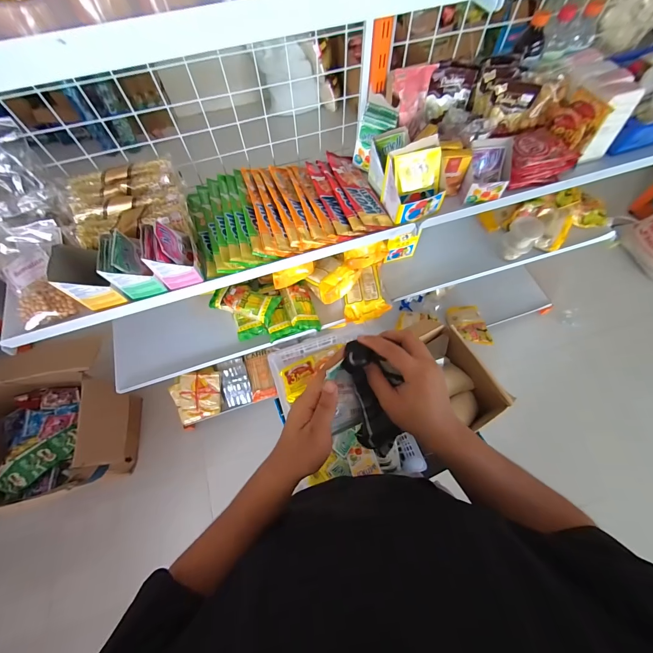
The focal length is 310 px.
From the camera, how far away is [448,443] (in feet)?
1.11

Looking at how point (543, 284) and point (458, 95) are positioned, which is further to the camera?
point (543, 284)

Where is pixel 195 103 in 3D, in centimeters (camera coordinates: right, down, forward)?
(-25.9, -44.5, 62.0)

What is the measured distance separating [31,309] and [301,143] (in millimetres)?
675

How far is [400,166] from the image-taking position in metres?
0.63

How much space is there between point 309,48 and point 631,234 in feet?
6.48

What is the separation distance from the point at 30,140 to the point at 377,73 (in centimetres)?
69.2

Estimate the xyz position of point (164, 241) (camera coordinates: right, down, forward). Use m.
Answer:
(-0.298, -0.158, 0.579)

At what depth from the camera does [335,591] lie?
34.5 cm

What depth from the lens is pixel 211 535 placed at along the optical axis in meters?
0.34

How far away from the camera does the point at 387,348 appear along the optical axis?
1.117 ft

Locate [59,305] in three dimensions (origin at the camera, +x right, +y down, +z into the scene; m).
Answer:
(-0.512, -0.041, 0.608)

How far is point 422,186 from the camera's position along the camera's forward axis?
0.66 meters

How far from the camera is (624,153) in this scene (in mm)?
776

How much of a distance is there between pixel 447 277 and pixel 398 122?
605mm

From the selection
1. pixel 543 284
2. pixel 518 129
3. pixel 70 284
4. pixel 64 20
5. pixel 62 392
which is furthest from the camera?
pixel 543 284

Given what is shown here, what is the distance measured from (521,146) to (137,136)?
82.9 cm

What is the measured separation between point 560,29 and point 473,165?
0.38 metres

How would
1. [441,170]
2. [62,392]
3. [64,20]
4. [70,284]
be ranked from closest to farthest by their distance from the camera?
[64,20] < [70,284] < [441,170] < [62,392]

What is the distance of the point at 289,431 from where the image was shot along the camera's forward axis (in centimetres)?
33.1

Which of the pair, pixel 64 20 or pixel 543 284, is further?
pixel 543 284

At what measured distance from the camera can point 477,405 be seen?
0.86 meters

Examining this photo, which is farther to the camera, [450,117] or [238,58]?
[450,117]
